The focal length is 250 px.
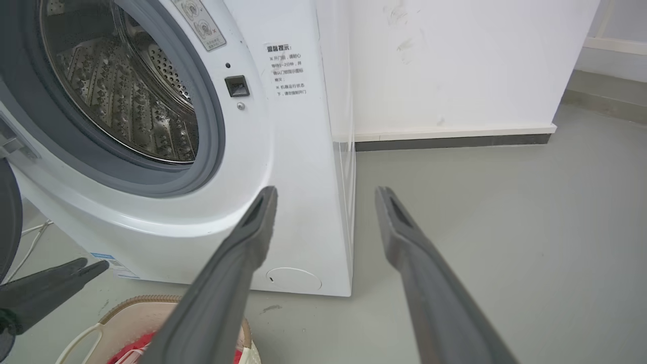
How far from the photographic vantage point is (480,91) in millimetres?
780

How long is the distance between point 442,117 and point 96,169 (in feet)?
3.05

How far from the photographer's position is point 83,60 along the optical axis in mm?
495

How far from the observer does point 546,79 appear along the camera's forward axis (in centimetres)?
72.7

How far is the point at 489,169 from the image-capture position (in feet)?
2.66

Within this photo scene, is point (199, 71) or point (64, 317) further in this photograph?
point (64, 317)

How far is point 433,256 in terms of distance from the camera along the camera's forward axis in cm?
7.5

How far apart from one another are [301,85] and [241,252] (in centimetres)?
20.2

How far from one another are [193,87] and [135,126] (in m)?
0.45

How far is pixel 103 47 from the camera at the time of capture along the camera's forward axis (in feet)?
1.80

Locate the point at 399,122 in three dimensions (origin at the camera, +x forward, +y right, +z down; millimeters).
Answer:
(892, 278, -204)

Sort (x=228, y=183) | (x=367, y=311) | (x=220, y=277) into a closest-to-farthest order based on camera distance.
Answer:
(x=220, y=277)
(x=228, y=183)
(x=367, y=311)

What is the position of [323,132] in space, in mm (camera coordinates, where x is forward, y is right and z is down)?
(275, 2, -51)

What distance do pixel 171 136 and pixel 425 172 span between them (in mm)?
778

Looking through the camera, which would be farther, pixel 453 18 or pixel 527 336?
pixel 453 18

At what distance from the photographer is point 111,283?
66.5 cm

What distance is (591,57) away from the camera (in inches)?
40.44

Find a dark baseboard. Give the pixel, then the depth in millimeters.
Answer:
(456, 142), 904 millimeters
